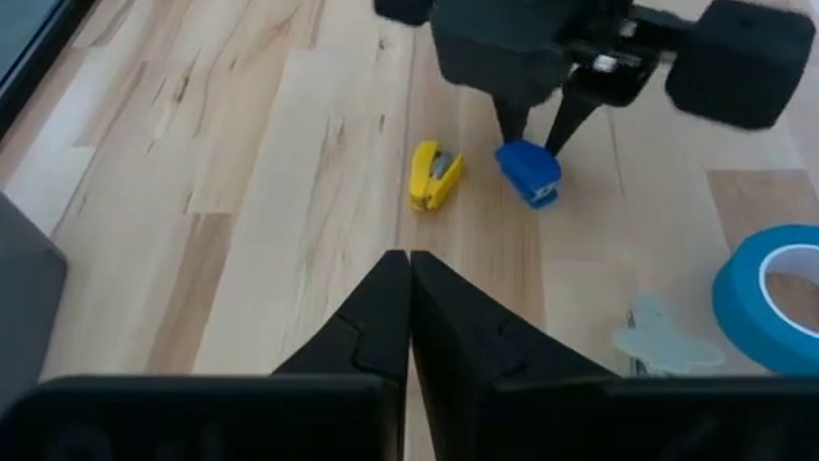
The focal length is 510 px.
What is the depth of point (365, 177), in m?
0.314
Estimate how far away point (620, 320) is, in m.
0.238
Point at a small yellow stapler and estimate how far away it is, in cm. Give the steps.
Pixel: (434, 172)
Endpoints: (412, 167), (450, 189)
Size in pixels = sqrt((450 - 412)**2 + (189 - 167)**2) = 44 px
Real size ~ 2.5 cm
Distance from the camera = focal length * real size / size in pixels = 510 * 2.5 / 44 = 29.0 cm
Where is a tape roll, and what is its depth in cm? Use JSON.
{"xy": [805, 250], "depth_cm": 21.8}
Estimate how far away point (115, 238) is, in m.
0.323
